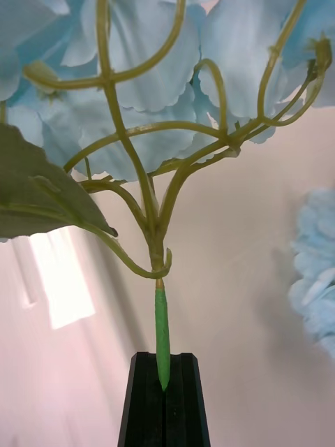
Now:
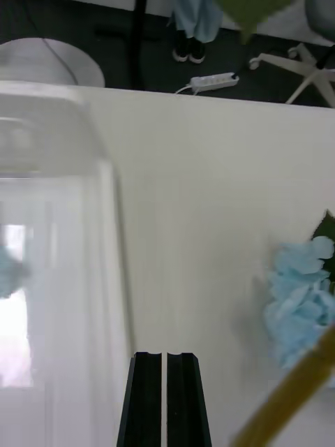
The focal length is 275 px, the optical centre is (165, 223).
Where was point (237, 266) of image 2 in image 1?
[252, 241]
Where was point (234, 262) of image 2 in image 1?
[247, 238]
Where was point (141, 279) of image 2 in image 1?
[143, 285]
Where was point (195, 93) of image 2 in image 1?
out of view
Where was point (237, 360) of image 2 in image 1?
[265, 347]
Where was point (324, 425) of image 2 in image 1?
out of view
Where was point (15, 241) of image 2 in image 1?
out of view
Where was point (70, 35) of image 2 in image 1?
out of view
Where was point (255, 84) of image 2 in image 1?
out of view
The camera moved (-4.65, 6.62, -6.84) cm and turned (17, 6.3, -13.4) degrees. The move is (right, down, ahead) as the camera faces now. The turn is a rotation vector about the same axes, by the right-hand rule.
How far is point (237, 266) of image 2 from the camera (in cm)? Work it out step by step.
Match in image 1: (252, 241)
Lens distortion: small
Corrected for the turn = (252, 241) rotated by (-17, -6.3, 13.4) degrees = (208, 342)
Disparity in y = 342 − 266 = 76 px
Pixels from centre = 342 − 223 = 119 px
Depth = (focal length × move down − pixels from centre × move ahead) / disparity = (275 × 6.62 − 119 × (-6.84)) / 76 = (1820.5 − (-813.96)) / 76 = 2634.46 / 76 = 34.7 cm
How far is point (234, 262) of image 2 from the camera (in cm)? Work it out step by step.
Match in image 1: (247, 238)
Lens distortion: small
Corrected for the turn = (247, 238) rotated by (-17, -6.3, 13.4) degrees = (204, 338)
Disparity in y = 338 − 262 = 76 px
Pixels from centre = 338 − 223 = 115 px
Depth = (focal length × move down − pixels from centre × move ahead) / disparity = (275 × 6.62 − 115 × (-6.84)) / 76 = (1820.5 − (-786.6)) / 76 = 2607.1 / 76 = 34.3 cm
